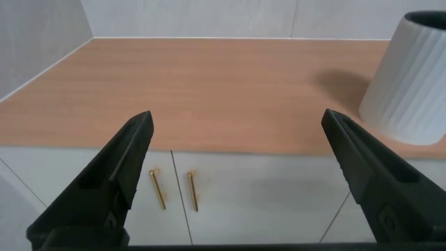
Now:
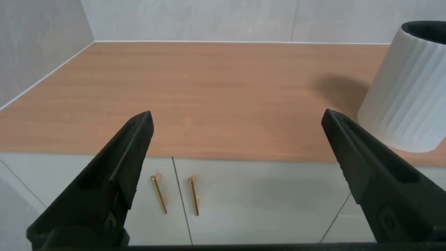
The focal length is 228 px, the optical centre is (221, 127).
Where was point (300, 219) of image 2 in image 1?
[300, 216]
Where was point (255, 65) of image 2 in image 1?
[255, 60]
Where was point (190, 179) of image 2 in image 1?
[189, 174]
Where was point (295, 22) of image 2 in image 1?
[295, 18]
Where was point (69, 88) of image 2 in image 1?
[67, 83]
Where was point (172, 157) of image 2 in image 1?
[171, 151]
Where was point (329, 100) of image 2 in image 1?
[331, 95]
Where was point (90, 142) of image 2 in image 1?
[87, 136]
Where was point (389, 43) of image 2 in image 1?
[389, 39]
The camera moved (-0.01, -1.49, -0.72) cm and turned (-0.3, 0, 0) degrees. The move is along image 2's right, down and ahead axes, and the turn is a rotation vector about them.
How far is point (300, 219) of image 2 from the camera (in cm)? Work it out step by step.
Same point in image 1: (300, 216)
Lens distortion: small
Corrected for the turn = (300, 216) rotated by (0.3, 0, 0) degrees = (300, 215)
Shift in y = 215 - 219 = -4 px, too small to triangulate
Depth by eye ≈ 62.0 cm
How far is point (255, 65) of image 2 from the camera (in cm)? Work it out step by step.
Same point in image 1: (255, 60)
Lens distortion: small
Corrected for the turn = (255, 60) rotated by (0.3, 0, 0) degrees = (255, 59)
Shift in y = 59 - 65 = -6 px, too small to triangulate
Depth by eye ≈ 69.1 cm
